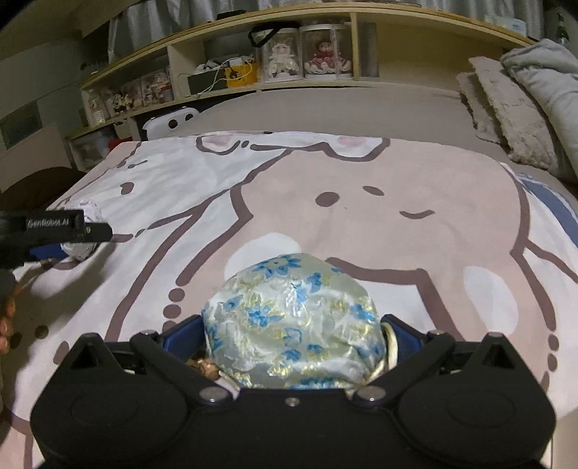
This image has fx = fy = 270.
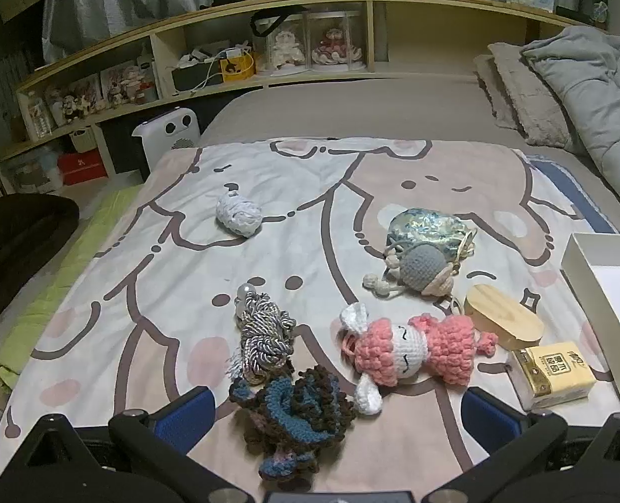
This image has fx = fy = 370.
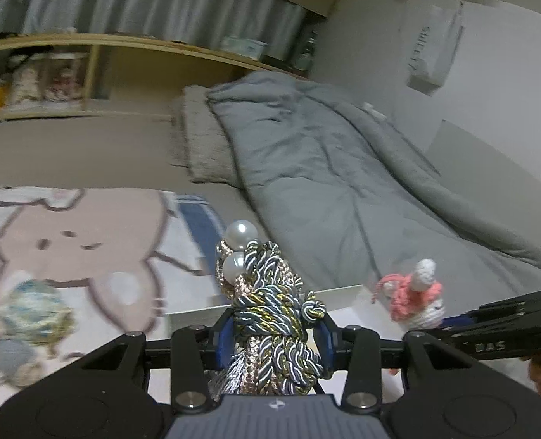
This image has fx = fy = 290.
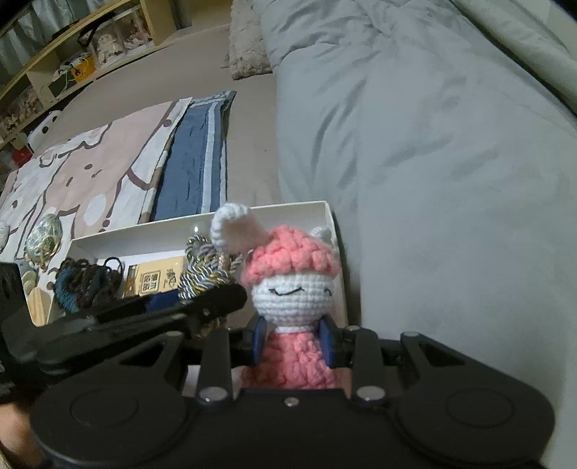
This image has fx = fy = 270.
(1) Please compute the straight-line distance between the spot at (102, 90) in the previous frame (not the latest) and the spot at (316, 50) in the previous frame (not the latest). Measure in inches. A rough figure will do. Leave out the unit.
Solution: 42
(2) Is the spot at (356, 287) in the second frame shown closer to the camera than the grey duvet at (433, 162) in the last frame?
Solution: No.
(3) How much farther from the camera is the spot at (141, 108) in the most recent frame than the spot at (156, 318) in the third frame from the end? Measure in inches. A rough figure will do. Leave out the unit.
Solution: 6
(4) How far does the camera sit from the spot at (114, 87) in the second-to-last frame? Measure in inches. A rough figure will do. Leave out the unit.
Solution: 41
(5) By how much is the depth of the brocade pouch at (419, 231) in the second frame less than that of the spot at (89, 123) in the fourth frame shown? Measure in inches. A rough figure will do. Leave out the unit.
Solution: 4
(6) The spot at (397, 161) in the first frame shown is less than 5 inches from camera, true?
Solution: No.
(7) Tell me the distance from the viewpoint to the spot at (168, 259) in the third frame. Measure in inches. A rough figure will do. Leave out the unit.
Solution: 17
